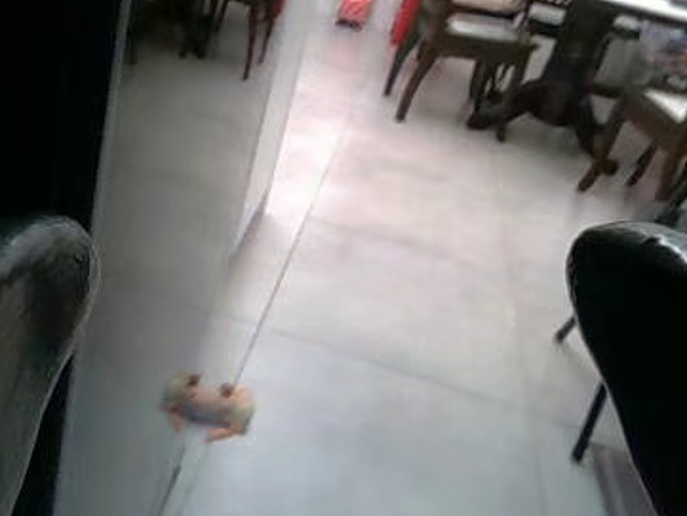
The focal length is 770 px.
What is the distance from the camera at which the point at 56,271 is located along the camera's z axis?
0.089 m

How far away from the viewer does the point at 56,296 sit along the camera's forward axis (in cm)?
9.0

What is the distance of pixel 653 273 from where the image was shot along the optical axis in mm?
91

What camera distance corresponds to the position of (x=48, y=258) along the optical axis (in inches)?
3.38

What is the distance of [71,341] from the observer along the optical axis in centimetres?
9.8

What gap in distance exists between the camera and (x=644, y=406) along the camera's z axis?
0.306 feet

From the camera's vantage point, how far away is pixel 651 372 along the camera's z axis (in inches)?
3.59
